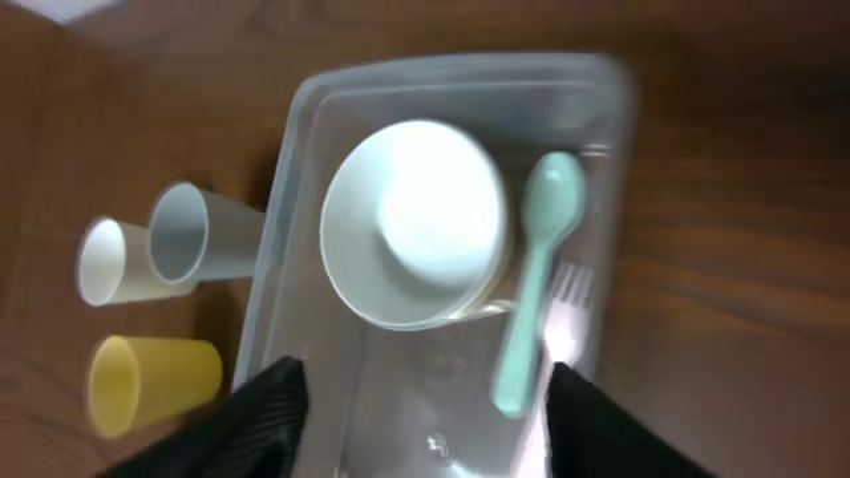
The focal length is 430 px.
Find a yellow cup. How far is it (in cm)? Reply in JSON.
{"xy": [154, 376], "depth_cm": 33.6}
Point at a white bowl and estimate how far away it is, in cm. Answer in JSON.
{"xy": [415, 210], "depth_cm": 28.5}
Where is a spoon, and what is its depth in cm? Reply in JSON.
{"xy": [553, 203], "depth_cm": 25.4}
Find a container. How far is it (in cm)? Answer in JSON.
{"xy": [405, 420], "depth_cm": 30.2}
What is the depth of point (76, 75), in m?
0.662
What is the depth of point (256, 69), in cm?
43.7
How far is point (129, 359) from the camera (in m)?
0.340
